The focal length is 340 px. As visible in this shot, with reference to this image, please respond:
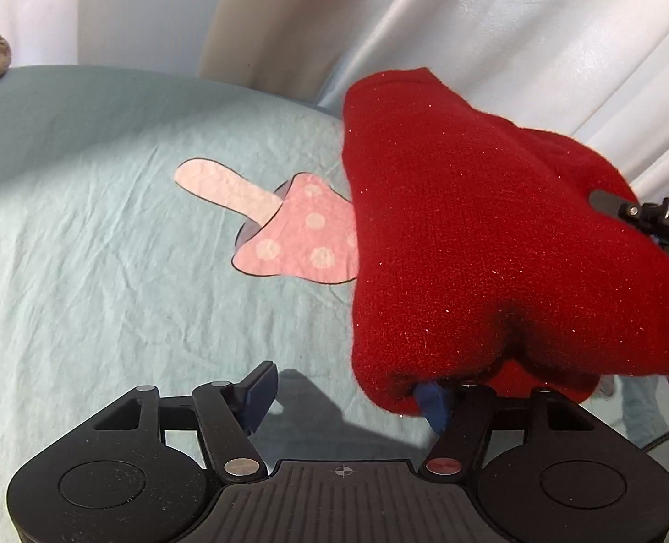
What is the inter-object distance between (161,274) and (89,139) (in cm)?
14.4

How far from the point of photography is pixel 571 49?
27.9 centimetres

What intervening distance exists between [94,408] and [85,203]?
0.426 feet

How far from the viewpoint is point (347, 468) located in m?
0.061

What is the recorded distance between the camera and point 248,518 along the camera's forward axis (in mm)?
46

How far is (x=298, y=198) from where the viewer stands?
9.17 inches

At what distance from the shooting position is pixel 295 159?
254mm

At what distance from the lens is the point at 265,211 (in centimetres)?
21.7

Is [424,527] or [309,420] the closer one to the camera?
[424,527]

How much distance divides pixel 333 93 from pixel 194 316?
0.997ft

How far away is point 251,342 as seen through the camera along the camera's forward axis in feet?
0.557

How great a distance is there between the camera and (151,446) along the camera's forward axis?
62 mm

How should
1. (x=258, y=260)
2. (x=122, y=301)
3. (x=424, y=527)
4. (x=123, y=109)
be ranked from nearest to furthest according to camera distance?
(x=424, y=527)
(x=122, y=301)
(x=258, y=260)
(x=123, y=109)

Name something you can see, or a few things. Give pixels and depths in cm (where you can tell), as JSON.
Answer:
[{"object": "pink polka-dot mushroom", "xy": [296, 230], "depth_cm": 21.7}, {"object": "glittery red garment", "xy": [479, 239]}, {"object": "pale teal sheet", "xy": [90, 257], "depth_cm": 16.4}]

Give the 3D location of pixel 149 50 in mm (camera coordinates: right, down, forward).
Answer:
(-202, -243, 281)

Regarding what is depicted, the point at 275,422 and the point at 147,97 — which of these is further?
the point at 147,97

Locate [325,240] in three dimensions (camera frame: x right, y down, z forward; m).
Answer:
(-0.006, -0.020, 0.221)

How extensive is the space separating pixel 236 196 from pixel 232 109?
0.364ft
